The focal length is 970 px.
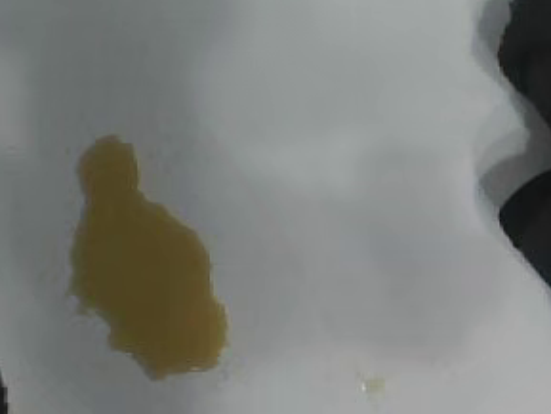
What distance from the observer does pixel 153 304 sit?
0.301 m

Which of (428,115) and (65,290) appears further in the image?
(65,290)

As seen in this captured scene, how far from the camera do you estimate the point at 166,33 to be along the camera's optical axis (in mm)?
301

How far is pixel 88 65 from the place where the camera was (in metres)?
0.309

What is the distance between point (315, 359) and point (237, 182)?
0.057 m

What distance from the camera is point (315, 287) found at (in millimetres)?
285

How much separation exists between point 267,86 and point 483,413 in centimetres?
11.2

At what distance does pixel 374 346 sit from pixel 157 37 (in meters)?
0.114

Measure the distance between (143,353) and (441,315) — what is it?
9.2cm

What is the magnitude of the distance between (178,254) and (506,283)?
9.8 centimetres

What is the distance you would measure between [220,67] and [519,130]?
91mm

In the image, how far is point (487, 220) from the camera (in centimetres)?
27.0

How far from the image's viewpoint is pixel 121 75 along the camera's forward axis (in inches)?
12.02

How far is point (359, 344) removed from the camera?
0.922 feet

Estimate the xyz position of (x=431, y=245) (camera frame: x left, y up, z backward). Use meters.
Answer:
(-0.044, -0.011, -0.275)

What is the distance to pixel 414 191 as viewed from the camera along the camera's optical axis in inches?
10.87

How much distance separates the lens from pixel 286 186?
28.8cm

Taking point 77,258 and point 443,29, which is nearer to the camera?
point 443,29

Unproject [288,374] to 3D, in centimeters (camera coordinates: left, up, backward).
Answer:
(-0.4, -4.9, -28.8)

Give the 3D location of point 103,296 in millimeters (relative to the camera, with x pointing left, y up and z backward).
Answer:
(52, -27, -306)

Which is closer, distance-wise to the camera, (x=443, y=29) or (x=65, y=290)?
(x=443, y=29)
